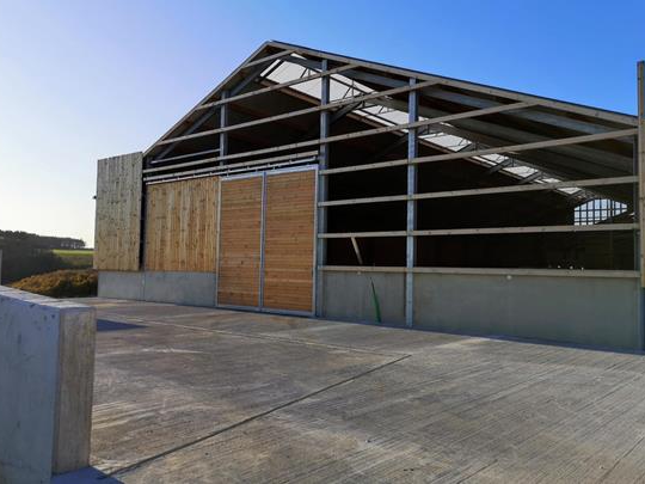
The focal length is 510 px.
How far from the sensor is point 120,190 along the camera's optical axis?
62.2ft

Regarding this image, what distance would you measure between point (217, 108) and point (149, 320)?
7.68 m

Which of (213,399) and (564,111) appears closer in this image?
(213,399)

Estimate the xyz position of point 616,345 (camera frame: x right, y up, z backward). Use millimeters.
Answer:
(4989, -1761, -8571)

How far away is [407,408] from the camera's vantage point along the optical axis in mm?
4731

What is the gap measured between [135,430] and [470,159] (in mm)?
14529

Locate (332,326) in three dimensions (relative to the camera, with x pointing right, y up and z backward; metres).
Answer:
(0.22, -1.83, -10.94)

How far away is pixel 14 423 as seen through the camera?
338 centimetres

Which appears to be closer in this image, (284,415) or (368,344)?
(284,415)

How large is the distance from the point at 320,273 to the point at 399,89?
16.0ft

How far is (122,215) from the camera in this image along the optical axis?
1870 centimetres

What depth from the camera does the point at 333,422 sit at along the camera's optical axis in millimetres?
4258

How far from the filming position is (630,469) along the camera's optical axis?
3.38 meters

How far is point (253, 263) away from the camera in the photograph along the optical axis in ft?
47.6

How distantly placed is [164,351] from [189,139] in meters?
11.3

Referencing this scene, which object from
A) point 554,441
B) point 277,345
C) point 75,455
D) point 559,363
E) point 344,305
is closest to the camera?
point 75,455

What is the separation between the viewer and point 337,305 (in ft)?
41.5

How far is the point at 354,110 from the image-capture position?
1340 cm

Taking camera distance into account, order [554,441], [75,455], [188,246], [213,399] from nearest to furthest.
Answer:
[75,455], [554,441], [213,399], [188,246]

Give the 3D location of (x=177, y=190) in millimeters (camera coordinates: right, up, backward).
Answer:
(-4885, 1729, -17015)

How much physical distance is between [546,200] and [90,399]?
76.2ft

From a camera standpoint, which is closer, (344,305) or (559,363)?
(559,363)

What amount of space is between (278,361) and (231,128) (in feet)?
33.1
